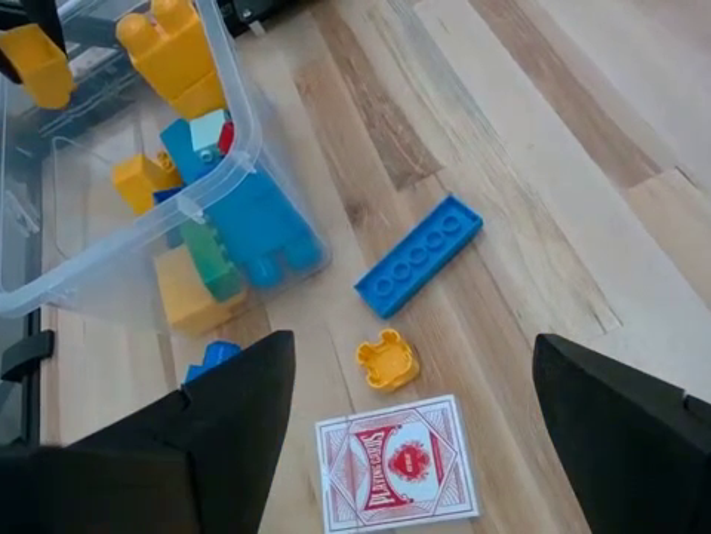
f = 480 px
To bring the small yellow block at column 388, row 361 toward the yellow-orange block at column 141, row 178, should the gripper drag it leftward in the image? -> Yes
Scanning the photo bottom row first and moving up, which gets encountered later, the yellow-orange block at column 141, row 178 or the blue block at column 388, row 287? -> The yellow-orange block
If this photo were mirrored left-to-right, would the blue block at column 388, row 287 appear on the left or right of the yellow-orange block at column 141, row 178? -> Left
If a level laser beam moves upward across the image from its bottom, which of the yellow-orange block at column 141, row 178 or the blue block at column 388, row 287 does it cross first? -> The blue block
